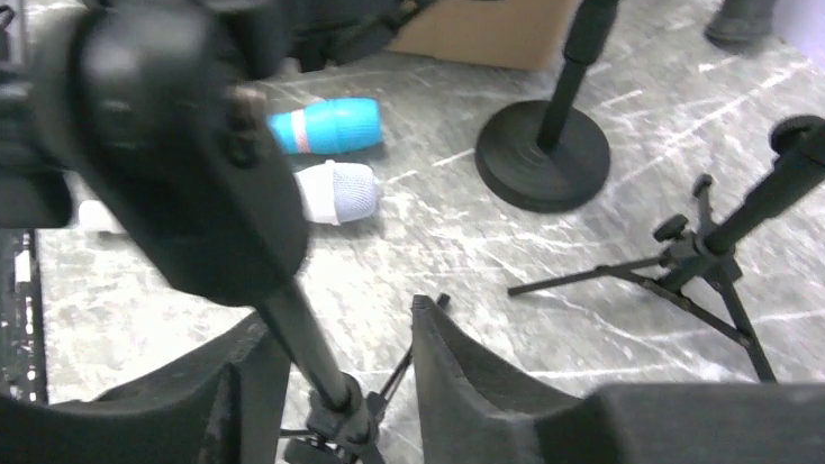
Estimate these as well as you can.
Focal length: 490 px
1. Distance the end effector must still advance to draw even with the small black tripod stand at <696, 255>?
approx. 0.100 meters
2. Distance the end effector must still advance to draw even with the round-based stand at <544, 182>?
approx. 0.206 meters
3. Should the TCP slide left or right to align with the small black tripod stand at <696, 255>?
right
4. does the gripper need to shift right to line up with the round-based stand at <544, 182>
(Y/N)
Y
